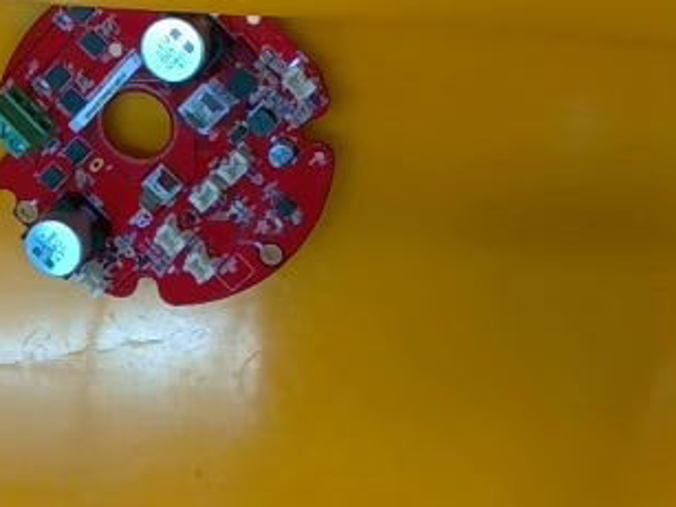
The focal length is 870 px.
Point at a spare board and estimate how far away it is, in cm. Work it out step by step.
Position in the image: (168, 153)
Endpoints: (5, 150), (333, 167)
Span in pixels = sqrt((333 - 5)^2 + (167 - 150)^2) = 328 px
True span: about 8.6 cm
Distance from the camera = focal length * true span / span in pixels = 870 * 8.6 / 328 = 22.8 cm
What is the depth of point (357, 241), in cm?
25.3
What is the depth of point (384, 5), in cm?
15.8
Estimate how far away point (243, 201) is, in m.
0.232
